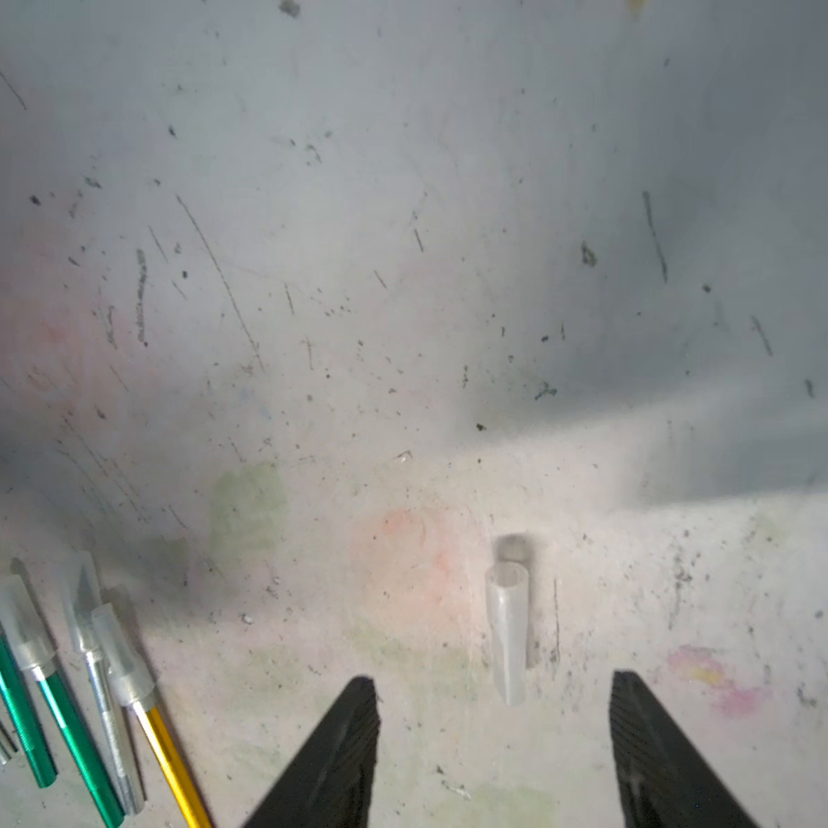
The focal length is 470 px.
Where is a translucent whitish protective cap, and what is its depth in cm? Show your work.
Pixel: (128, 674)
Edge pixels: (95, 609), (141, 701)
Apparent size = sqrt((141 - 95)^2 + (701 - 609)^2) = 103 px
Real size: about 4.4 cm
Depth = focal length * real size / apparent size = 470 * 4.4 / 103 = 20.1 cm
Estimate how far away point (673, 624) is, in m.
0.131
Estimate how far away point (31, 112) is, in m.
0.141
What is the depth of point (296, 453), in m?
0.151
